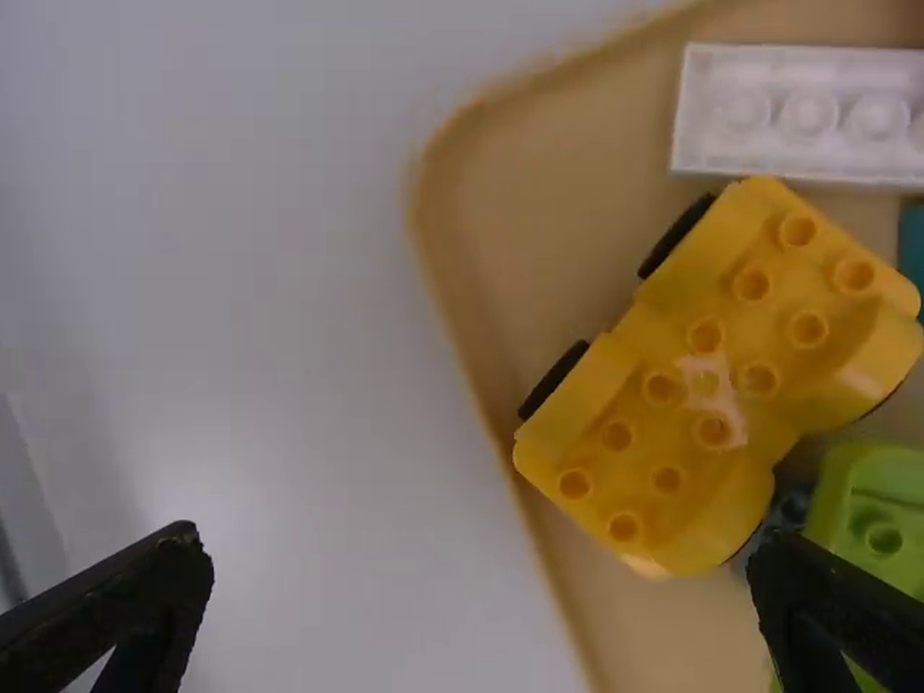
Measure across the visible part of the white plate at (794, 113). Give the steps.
True size ≈ 3.4 cm
Edge pixels: (796, 181), (801, 47)
Size in the image = √((801 - 796)² + (181 - 47)²) = 134 px
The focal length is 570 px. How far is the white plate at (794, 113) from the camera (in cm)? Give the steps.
Depth = focal length × true size / size in the image = 570 × 3.4 / 134 = 14.5 cm
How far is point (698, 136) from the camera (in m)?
0.15
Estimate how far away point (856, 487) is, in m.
0.13
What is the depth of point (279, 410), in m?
0.18
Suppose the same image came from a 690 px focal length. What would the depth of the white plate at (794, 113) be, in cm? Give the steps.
Depth = focal length × true size / size in the image = 690 × 3.4 / 134 = 17.5 cm
